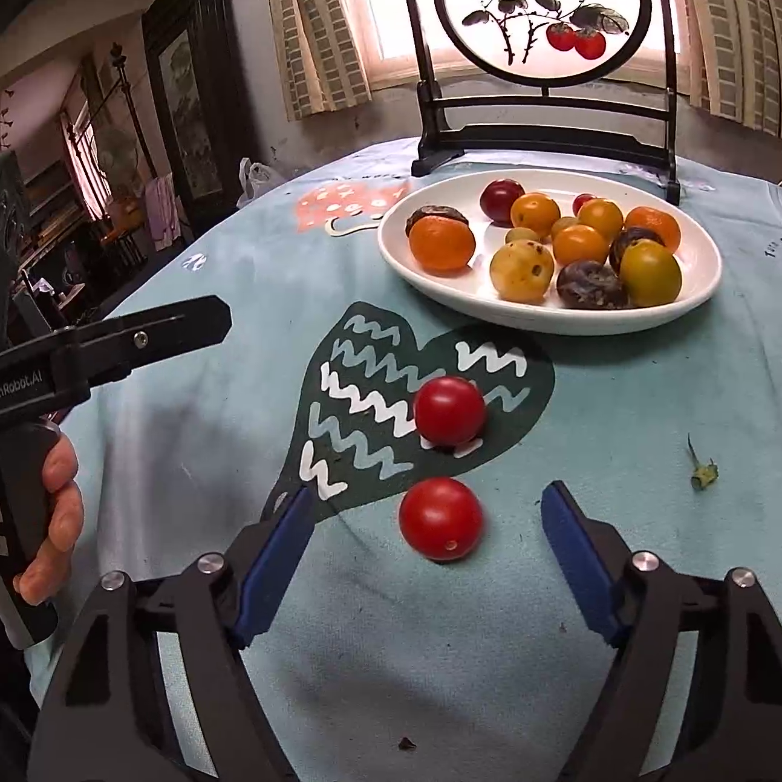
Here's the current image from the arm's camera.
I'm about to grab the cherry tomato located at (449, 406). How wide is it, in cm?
Something like 3.0 cm.
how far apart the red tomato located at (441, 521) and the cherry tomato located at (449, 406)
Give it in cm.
My estimate is 4.9 cm.
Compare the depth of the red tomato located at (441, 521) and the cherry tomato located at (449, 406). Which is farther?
The cherry tomato.
